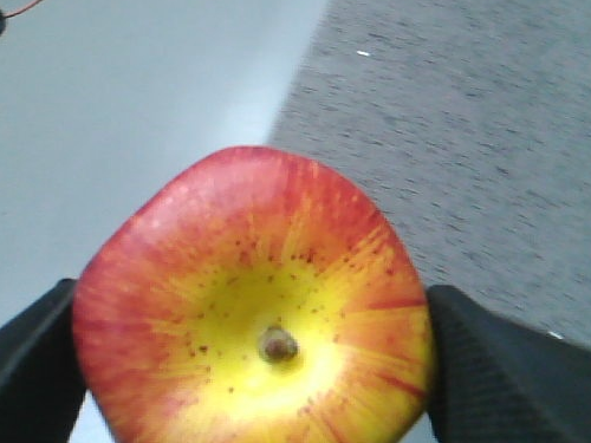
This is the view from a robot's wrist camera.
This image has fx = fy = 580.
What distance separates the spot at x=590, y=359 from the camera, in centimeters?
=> about 30 cm
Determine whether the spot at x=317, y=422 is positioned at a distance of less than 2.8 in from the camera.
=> no
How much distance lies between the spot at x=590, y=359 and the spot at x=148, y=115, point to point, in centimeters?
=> about 122 cm
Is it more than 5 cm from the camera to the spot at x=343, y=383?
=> yes
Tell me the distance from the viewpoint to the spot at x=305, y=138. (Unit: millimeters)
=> about 342 mm
